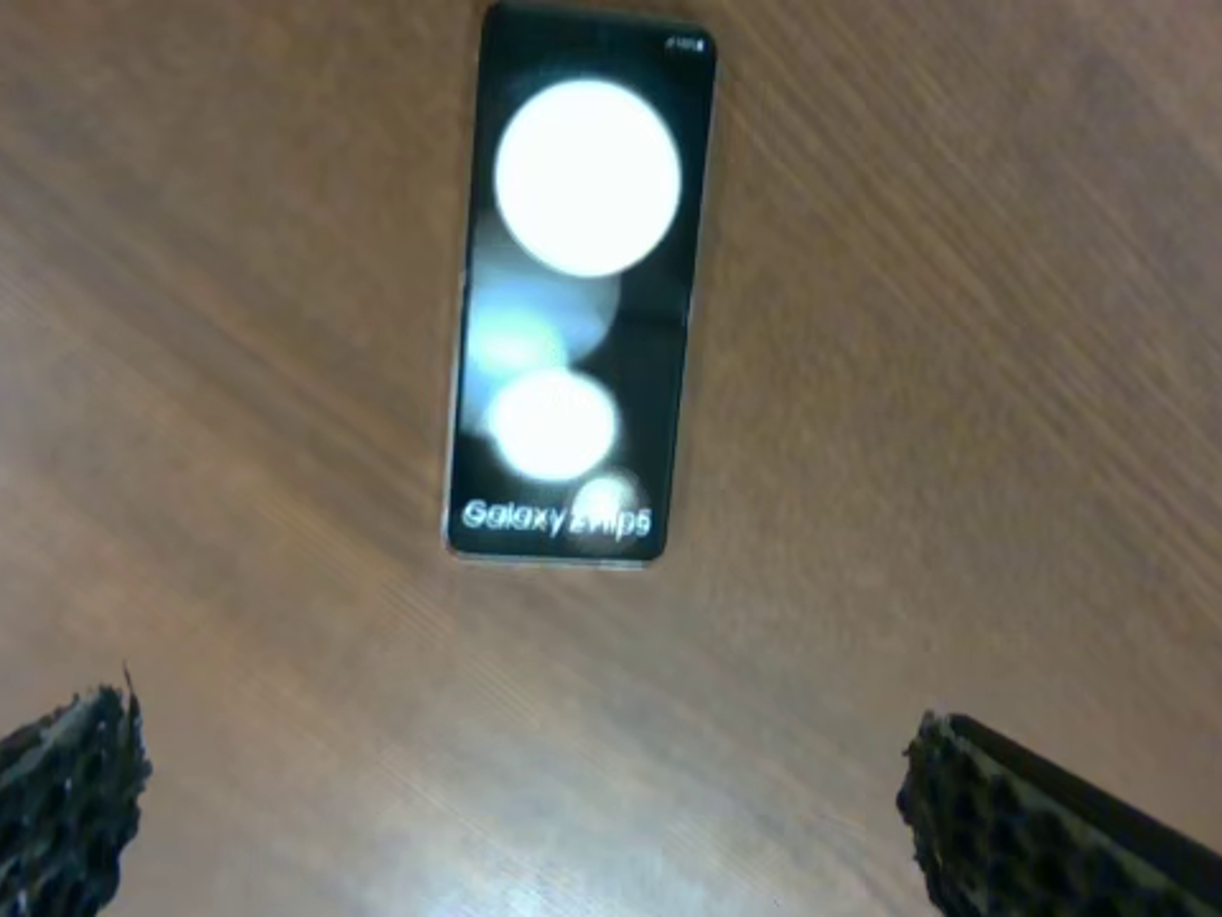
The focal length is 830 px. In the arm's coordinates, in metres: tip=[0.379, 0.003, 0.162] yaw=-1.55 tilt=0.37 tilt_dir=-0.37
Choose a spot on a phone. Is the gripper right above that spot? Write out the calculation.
Phone: at (594, 77)
Where the gripper would land: (461, 507)
Error right in the picture ~ 0.041 m
Error up in the picture ~ 0.130 m
Picture right, in the arm's axes = (cos(yaw), sin(yaw)) = (cos(-1.55), sin(-1.55)) = (0.021, -1.000)
Picture up, in the arm's axes = (-sin(yaw), cos(yaw)) = (1.000, 0.021)
Move = error right * picture right + error up * picture up = 0.041 * (0.021, -1.000) + 0.130 * (1.000, 0.021) = (0.131, -0.038) m
Target = tip + move = (0.379, 0.003) + (0.131, -0.038) = (0.510, -0.035) m
Distance to move = sqrt(0.131**2 + (-0.038)**2) = 0.136 m
Lined up (within 0.02 m)? 0.136 >= 0.02, so no
